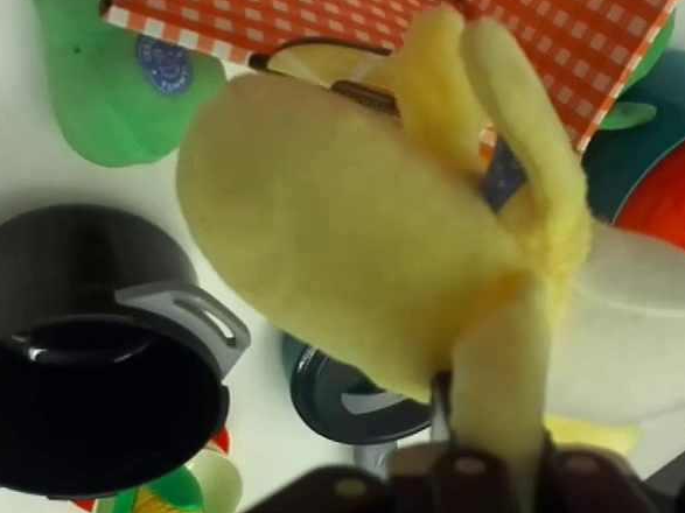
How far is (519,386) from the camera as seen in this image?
0.477 ft

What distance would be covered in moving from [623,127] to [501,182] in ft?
0.787

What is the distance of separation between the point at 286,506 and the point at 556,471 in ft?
0.135

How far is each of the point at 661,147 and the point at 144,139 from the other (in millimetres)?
211

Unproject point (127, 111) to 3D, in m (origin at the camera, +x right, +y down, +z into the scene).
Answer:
(-0.076, -0.051, 0.304)

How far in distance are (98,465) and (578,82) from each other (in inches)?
10.44

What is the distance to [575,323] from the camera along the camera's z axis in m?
0.167

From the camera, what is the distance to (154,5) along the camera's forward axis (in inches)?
10.28

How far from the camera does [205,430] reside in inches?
14.70

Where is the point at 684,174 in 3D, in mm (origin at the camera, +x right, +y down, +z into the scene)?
(151, -36, 389)

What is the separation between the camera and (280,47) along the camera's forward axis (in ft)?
0.835

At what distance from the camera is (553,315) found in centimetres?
16.4

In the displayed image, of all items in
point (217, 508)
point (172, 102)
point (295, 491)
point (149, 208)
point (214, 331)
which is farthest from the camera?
point (217, 508)

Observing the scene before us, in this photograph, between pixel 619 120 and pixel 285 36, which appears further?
pixel 619 120

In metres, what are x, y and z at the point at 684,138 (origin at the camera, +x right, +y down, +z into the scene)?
(0.140, -0.048, 0.362)

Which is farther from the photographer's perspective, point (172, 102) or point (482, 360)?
point (172, 102)

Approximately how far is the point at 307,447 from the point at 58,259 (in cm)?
24.0

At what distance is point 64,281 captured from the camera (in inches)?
12.94

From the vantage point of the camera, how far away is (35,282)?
328mm

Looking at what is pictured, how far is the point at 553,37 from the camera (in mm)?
334

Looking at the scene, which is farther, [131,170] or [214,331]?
[131,170]

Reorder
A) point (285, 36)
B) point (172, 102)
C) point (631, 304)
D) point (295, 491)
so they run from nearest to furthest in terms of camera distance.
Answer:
point (295, 491)
point (631, 304)
point (285, 36)
point (172, 102)
